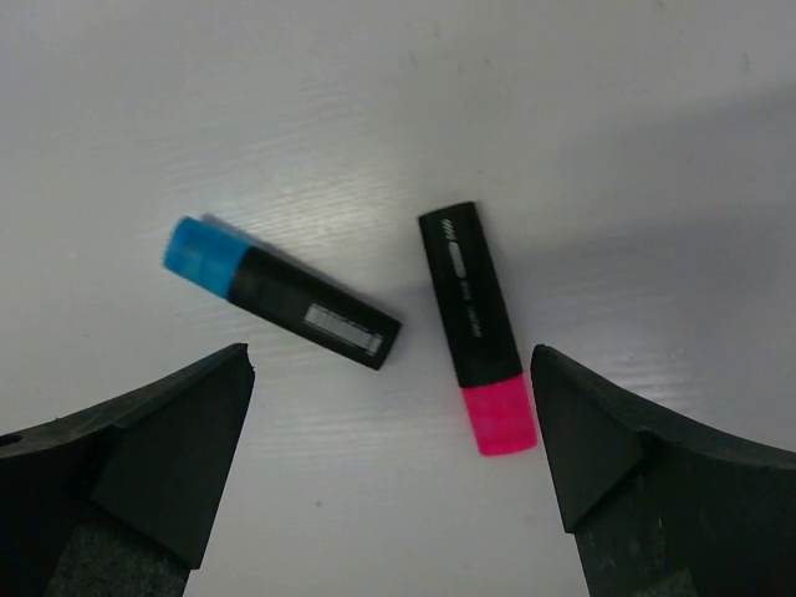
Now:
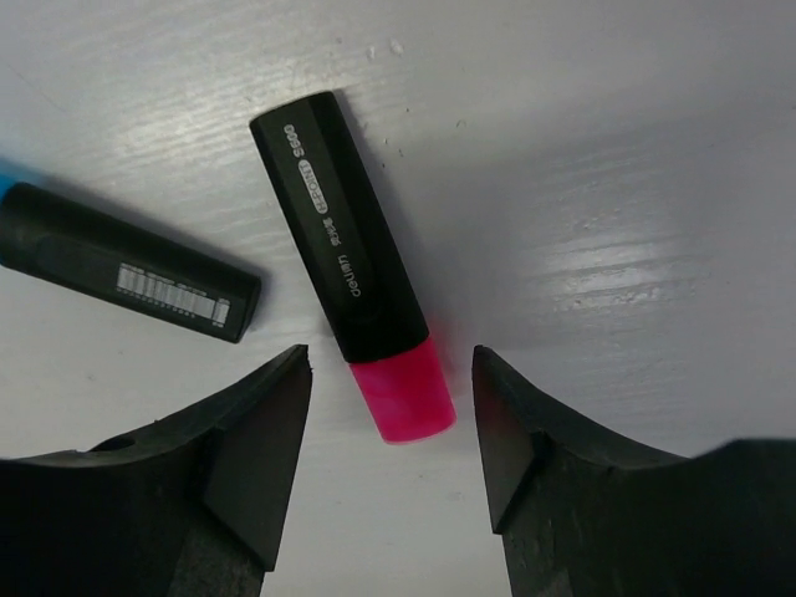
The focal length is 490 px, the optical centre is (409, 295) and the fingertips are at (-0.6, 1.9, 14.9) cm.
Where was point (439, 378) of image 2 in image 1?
[528, 406]
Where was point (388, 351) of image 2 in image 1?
[491, 379]
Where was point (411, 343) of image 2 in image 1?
[508, 374]
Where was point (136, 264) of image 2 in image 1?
[321, 304]
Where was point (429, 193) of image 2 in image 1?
[528, 272]
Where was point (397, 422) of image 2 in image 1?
[491, 437]
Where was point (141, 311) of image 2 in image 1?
[317, 342]
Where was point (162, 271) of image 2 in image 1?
[338, 311]
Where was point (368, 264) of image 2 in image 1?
[486, 313]
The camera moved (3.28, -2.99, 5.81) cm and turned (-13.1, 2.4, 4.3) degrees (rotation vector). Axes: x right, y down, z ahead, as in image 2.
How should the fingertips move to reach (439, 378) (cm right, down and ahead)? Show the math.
In image 1: (528, 406)
Lens distortion: small
Corrected for the turn = (528, 406) rotated by (13.1, -2.4, -4.3) degrees = (508, 284)
Shift in y = 284 - 378 = -94 px
Pixels from centre = 284 - 295 = -11 px
Depth = (focal length · move down - pixels from centre · move ahead) / shift = (490 · (-2.99) - (-11) · 5.81) / (-94) = (-1465.1 - (-63.91)) / (-94) = -1401.19 / (-94) = 14.9 cm
Right of the camera = (x - centre x) · depth / focal length = (439 - 409) · 14.9 / 490 = 0.9 cm
Down from the camera = (y - centre y) · depth / focal length = (378 - 295) · 14.9 / 490 = 2.5 cm
From the fingertips = (right, down, depth) - fingertips = (0.9, 2.5, 14.9) - (-0.6, 1.9, 14.9) = (1.5, 0.6, 0.0) cm
If I closed now, would that point be between the fingertips? yes
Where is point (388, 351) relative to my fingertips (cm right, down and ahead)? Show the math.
In image 1: (491, 379)
Lens distortion: small
Corrected for the turn = (491, 379) rotated by (13.1, -2.4, -4.3) degrees = (471, 261)
Shift in y = 261 - 351 = -90 px
Pixels from centre = 261 - 295 = -34 px
Depth = (focal length · move down - pixels from centre · move ahead) / shift = (490 · (-2.99) - (-34) · 5.81) / (-90) = (-1465.1 - (-197.54)) / (-90) = -1267.56 / (-90) = 14.1 cm
Right of the camera = (x - centre x) · depth / focal length = (388 - 409) · 14.1 / 490 = -0.6 cm
Down from the camera = (y - centre y) · depth / focal length = (351 - 295) · 14.1 / 490 = 1.6 cm
From the fingertips = (right, down, depth) - fingertips = (-0.6, 1.6, 14.1) - (-0.6, 1.9, 14.9) = (0.0, -0.3, -0.8) cm
If I closed now, would that point be between the fingertips? yes
